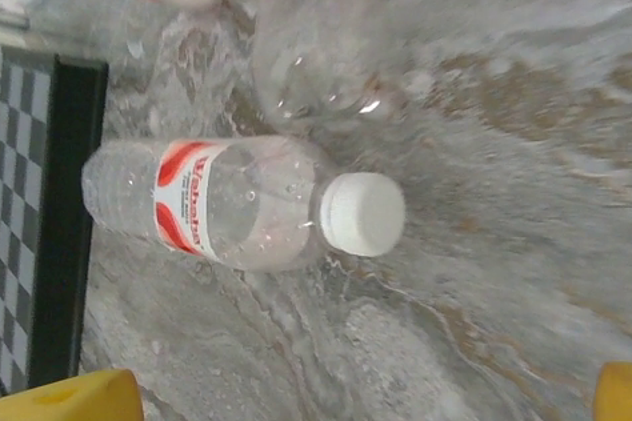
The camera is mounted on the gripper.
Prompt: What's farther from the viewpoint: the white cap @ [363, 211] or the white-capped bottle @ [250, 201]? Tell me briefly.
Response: The white-capped bottle, I'd say.

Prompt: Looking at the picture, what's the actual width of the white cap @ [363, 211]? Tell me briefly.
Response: Approximately 33 mm.

